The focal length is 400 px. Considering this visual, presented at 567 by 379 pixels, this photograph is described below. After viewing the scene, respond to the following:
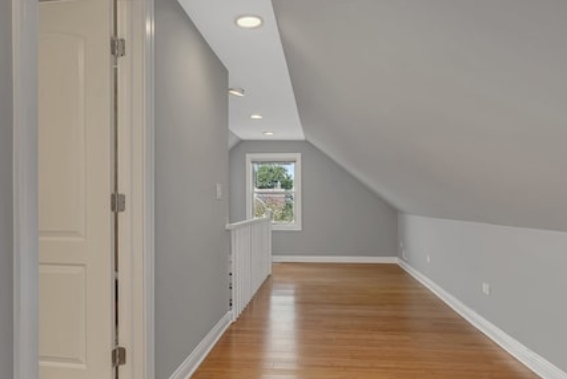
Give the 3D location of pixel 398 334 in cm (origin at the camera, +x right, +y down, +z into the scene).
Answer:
(94, 119, 317)

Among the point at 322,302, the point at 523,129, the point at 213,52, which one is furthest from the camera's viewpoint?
the point at 322,302

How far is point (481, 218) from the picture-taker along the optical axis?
10.7 ft

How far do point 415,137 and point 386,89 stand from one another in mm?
504

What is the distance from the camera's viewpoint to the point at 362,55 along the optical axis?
2.12 metres

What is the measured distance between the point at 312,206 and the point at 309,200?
0.13 metres

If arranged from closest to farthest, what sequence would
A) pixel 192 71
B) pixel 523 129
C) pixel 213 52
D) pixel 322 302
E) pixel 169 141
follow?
pixel 523 129, pixel 169 141, pixel 192 71, pixel 213 52, pixel 322 302

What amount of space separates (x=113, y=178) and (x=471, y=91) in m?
1.60

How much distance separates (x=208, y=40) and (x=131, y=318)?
1972 millimetres

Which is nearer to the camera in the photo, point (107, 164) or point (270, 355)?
point (107, 164)

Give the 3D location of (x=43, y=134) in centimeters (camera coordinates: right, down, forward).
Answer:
(-111, -25, 186)

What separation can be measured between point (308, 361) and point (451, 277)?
7.39 feet

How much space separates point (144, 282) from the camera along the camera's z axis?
1.79 meters

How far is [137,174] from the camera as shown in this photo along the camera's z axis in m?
1.82

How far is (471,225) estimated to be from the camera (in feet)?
11.8

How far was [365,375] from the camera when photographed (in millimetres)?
2350

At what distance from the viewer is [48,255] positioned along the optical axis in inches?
71.9

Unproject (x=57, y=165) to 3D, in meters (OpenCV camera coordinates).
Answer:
(-1.04, -0.11, 1.85)

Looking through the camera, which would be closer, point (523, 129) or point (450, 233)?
point (523, 129)

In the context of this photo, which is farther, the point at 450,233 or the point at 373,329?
the point at 450,233

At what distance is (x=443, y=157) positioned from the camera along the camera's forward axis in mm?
2620

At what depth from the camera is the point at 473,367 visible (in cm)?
248

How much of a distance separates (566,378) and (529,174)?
46.5 inches
